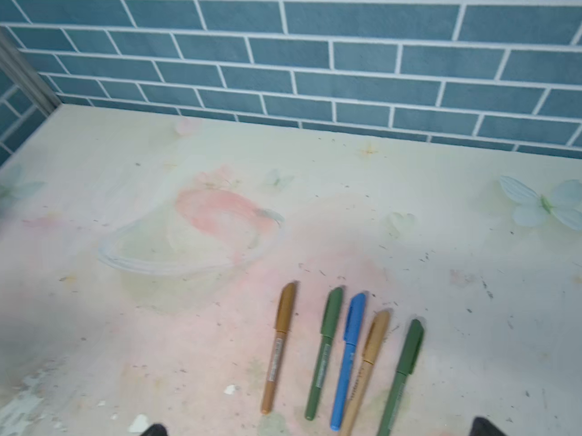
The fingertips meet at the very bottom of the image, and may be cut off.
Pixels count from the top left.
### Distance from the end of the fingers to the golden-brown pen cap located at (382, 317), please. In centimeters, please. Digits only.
26.5

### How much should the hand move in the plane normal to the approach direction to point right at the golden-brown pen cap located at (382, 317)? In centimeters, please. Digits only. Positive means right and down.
8.1, 12.1

